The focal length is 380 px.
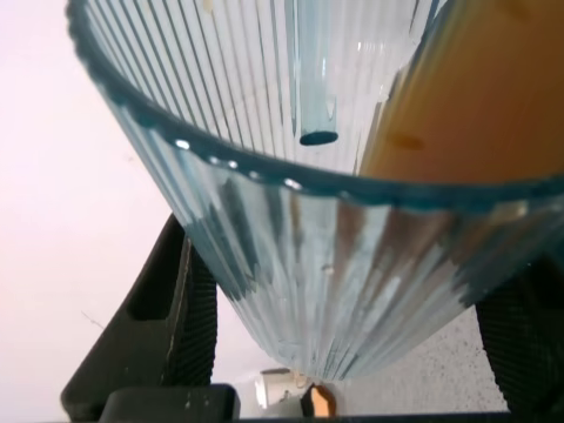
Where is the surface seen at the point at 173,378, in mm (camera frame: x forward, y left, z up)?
(72, 20, -31)

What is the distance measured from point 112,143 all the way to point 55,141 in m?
0.06

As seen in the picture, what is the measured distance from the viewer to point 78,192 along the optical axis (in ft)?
1.64

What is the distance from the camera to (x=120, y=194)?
509mm

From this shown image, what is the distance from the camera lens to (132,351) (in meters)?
0.07

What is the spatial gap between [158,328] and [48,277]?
60.2cm

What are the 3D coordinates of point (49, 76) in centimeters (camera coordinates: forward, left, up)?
(41.4, 24.3, 14.2)

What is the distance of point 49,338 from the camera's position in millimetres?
663

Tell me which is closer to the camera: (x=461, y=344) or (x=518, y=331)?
(x=518, y=331)

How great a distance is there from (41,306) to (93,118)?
0.34 metres

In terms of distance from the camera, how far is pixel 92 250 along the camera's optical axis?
0.56 metres

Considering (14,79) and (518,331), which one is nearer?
(518,331)

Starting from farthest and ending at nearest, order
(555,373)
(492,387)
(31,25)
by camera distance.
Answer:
1. (31,25)
2. (492,387)
3. (555,373)

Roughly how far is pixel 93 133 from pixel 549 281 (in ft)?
1.57

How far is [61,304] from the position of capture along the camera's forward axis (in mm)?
619

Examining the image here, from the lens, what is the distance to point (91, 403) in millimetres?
66

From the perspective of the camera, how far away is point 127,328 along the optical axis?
0.08 meters
